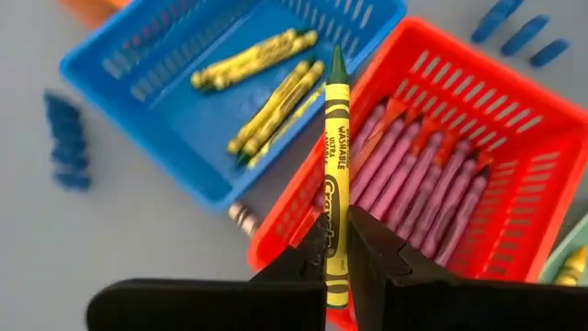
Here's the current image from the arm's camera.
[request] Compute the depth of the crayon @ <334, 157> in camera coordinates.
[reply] 10.3 cm
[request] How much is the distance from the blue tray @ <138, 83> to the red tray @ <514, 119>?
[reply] 22.9 cm
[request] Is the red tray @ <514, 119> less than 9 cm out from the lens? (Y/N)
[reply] N
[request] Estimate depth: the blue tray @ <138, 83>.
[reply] 18.2 cm
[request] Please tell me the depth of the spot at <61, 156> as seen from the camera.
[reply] 17.3 cm
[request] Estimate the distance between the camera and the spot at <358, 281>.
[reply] 7.4 cm
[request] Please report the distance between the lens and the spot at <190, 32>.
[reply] 19.2 cm
